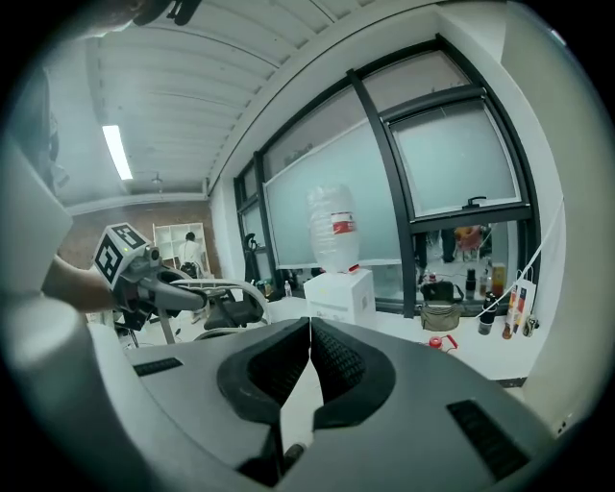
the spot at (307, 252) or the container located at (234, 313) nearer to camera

the container located at (234, 313)

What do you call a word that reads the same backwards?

A word that reads the same backwards is called a palindrome.

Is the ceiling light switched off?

No, the ceiling light is on.

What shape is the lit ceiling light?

A long, thin rectangle

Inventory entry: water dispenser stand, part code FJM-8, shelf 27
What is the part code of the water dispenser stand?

FJM-8

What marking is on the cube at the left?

It has black-and-white square marker patterns, like fiducial tags.

